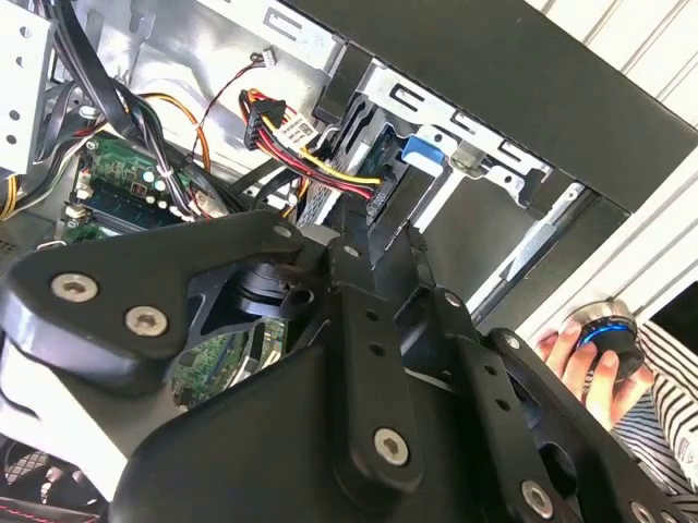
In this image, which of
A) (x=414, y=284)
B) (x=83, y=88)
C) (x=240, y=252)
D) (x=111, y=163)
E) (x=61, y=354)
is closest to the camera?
(x=61, y=354)

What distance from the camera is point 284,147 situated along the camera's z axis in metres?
0.186

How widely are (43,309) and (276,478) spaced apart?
0.133ft

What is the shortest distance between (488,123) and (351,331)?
104 millimetres

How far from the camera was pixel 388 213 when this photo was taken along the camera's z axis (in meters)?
0.191

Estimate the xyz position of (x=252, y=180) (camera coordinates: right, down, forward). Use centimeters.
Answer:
(-6.4, -5.4, 29.6)

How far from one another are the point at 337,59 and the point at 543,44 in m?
0.066

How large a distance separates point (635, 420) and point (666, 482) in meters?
0.099

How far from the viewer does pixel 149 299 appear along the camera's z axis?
2.82 inches

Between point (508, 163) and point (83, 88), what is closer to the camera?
point (508, 163)

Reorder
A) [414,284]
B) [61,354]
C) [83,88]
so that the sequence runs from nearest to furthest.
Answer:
[61,354] → [414,284] → [83,88]

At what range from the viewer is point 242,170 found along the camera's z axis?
0.340 meters

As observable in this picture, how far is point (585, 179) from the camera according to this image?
0.163 m

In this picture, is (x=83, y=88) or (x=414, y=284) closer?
(x=414, y=284)

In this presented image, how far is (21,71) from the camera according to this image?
14.6 cm

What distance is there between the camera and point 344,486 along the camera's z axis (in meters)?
0.060

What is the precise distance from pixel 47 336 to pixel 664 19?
388 mm

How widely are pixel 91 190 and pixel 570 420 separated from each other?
0.328m

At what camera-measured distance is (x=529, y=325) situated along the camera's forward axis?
0.444 metres

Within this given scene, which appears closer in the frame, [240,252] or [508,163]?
[240,252]

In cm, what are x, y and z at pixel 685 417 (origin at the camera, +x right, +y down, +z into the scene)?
(46.7, 21.9, 59.0)

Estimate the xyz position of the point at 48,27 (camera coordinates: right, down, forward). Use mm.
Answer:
(-98, -76, 140)

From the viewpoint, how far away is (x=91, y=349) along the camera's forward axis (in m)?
0.061
